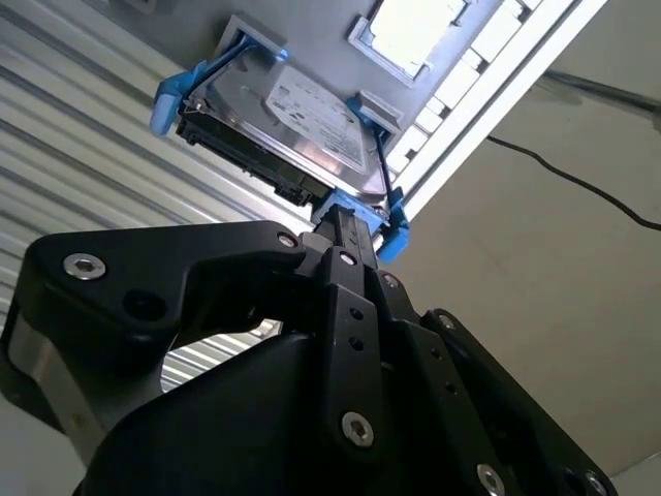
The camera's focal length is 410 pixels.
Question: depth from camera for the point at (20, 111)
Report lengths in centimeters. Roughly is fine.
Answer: 31 cm

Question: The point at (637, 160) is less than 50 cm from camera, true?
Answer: no

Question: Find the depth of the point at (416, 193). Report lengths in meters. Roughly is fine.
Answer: 0.35 m

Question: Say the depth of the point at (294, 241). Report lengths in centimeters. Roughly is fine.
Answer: 12 cm

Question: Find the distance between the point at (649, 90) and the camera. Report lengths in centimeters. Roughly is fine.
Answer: 108 cm

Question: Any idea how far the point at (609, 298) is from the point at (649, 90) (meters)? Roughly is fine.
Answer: 0.76 m

